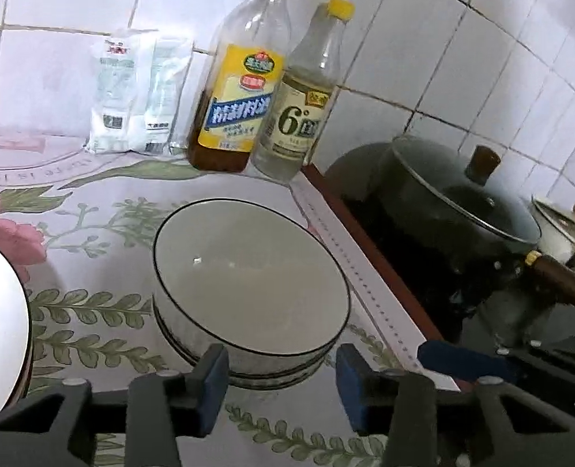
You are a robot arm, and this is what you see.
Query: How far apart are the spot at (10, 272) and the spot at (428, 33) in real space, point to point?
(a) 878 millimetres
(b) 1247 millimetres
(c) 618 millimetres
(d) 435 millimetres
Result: (c) 618 millimetres
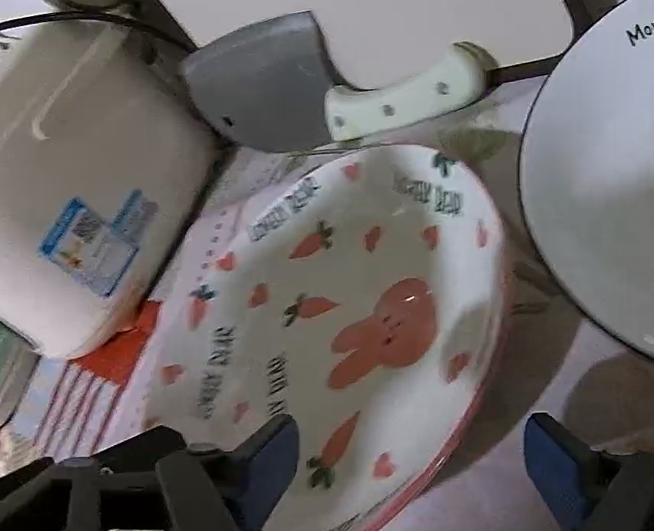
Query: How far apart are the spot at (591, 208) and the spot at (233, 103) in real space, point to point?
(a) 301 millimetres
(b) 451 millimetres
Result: (a) 301 millimetres
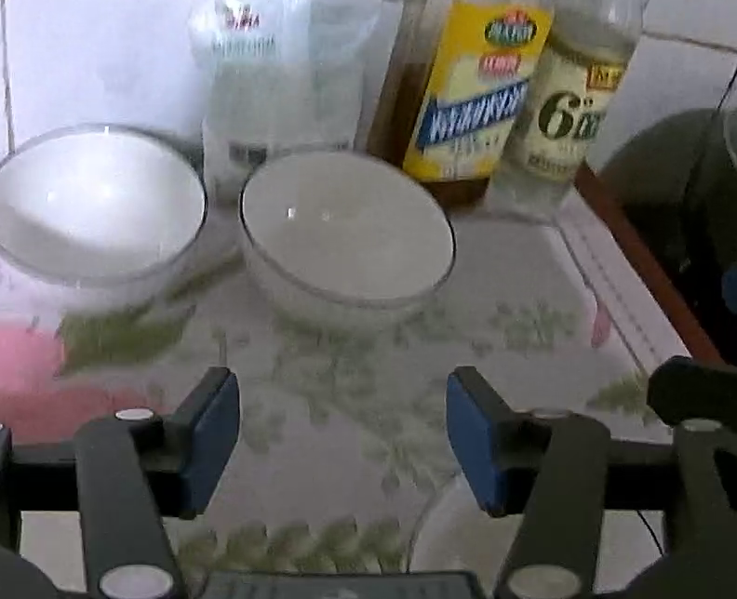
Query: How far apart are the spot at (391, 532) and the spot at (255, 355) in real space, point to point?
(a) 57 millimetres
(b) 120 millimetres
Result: (b) 120 millimetres
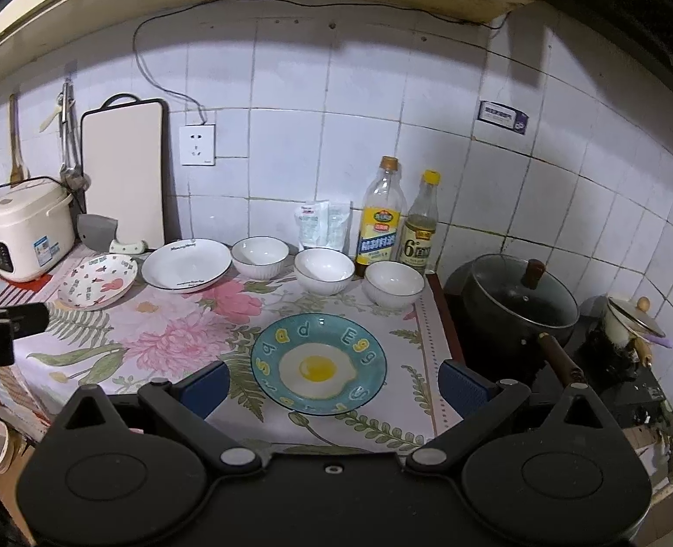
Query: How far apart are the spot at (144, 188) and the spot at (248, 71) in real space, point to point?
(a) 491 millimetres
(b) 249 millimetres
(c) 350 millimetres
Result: (c) 350 millimetres
